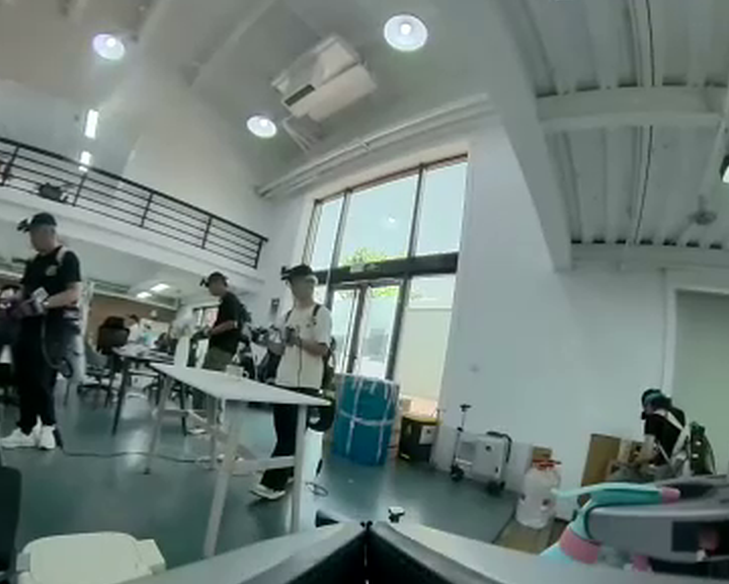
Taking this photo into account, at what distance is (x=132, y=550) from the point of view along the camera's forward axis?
0.41 m

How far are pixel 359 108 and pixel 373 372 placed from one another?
4.51m

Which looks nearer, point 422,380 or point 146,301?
point 422,380

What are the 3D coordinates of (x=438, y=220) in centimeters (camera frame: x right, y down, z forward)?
(107.6, -107.8, 456.8)

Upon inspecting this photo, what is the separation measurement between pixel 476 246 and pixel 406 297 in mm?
1251

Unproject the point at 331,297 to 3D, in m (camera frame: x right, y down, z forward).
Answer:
(-0.588, 0.080, 5.453)

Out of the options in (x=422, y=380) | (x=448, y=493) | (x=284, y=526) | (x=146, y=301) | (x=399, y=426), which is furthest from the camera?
(x=146, y=301)

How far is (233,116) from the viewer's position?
19.180ft

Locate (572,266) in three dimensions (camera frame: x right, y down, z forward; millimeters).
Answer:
(2170, -359, 2964)

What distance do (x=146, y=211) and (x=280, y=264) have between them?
8.869 feet

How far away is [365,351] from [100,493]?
152.05 inches

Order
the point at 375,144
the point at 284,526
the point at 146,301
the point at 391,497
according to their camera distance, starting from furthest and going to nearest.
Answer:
the point at 146,301, the point at 375,144, the point at 391,497, the point at 284,526

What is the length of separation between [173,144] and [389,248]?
178.03 inches

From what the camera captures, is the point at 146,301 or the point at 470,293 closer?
the point at 470,293

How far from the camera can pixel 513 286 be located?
10.894 ft

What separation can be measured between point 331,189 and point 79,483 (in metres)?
5.94

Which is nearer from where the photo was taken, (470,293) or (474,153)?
(470,293)

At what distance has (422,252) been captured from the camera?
4560mm

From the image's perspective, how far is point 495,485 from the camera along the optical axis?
2.29 metres

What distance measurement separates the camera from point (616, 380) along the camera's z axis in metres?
2.38

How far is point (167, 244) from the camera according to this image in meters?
5.01

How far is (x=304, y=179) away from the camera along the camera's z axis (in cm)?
612.7

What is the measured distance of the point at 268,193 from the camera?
6.83 metres
